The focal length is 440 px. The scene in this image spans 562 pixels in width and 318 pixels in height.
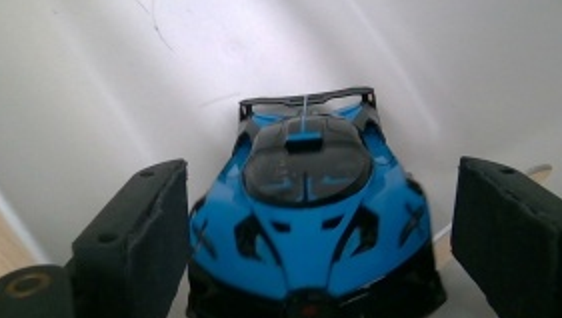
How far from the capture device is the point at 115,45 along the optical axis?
9.58 inches

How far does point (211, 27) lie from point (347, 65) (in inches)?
3.23

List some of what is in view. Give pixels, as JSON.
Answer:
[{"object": "blue toy car", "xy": [313, 217]}]

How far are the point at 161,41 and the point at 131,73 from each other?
0.025m

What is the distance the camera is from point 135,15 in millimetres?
248

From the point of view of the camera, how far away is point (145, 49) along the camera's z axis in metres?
0.246

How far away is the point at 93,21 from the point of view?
243mm

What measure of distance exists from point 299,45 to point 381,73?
1.96 inches

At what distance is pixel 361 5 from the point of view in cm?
24.3

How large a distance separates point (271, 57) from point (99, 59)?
96 millimetres

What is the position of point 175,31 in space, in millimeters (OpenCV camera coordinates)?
(-61, -74, 250)

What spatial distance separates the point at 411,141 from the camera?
242 mm

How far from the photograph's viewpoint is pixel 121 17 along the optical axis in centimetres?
24.7

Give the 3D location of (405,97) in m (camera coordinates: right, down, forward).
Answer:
(0.069, -0.035, 0.242)

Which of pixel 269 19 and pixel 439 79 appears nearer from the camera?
pixel 439 79

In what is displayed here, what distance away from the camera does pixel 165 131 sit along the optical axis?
0.787 ft
